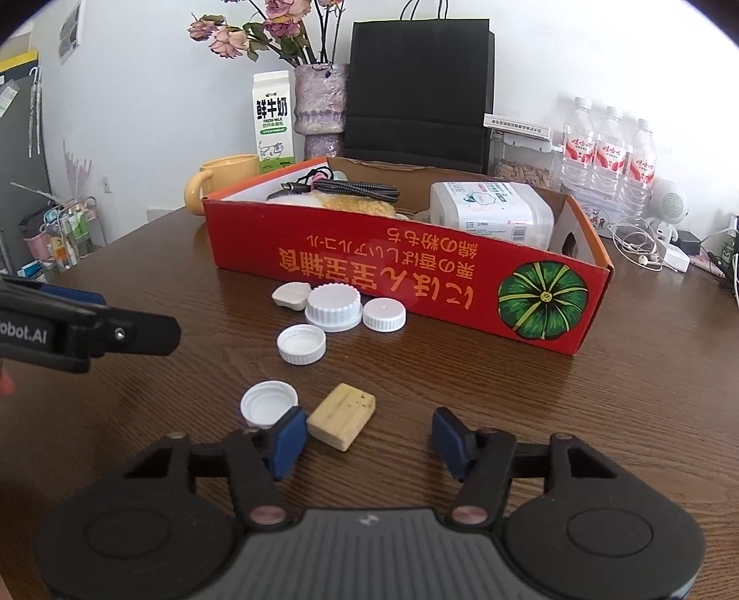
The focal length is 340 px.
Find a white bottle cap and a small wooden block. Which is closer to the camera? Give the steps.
White bottle cap: at (301, 345), depth ~ 20.7 cm
Small wooden block: at (337, 422), depth ~ 15.5 cm
Compare the depths: 15.5 < 20.7
Answer: small wooden block
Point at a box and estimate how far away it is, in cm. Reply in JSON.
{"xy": [527, 294], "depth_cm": 19.9}
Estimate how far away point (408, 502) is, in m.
0.136
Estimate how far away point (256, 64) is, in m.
0.620
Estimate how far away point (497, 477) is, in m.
0.069
